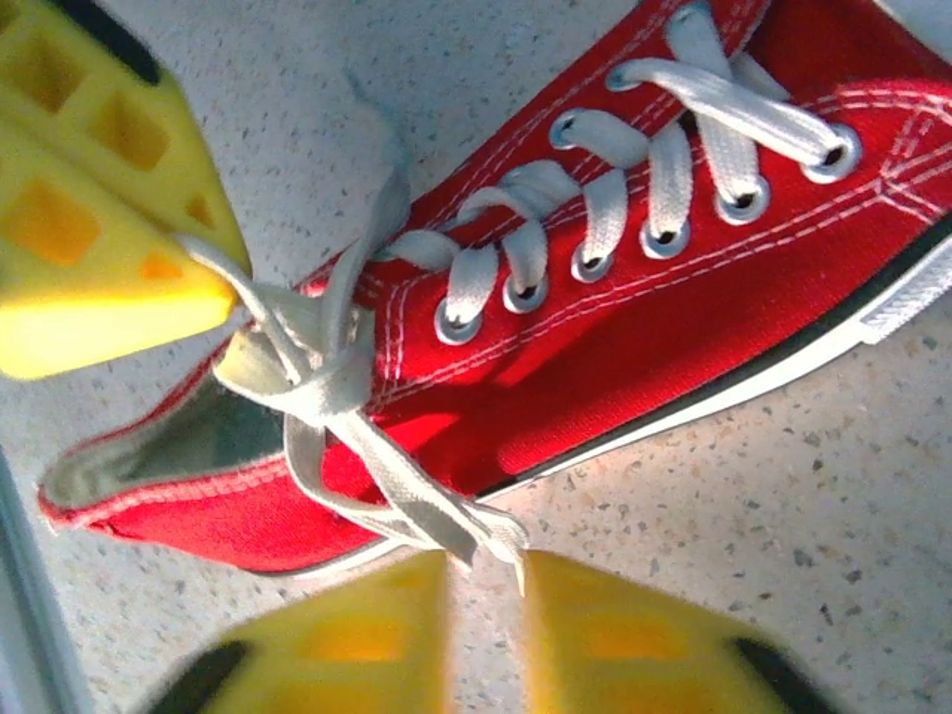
(1) Fill the blank with left or right so the sentence is correct for the camera view: 'The gripper is not to the ___ of the sole at (911,283).'
Solution: right
(2) One person says the shoe at (686,268) is left of the sole at (911,283) in the camera view; another says right. Which word did the mistaken person use: left or right?
Solution: right
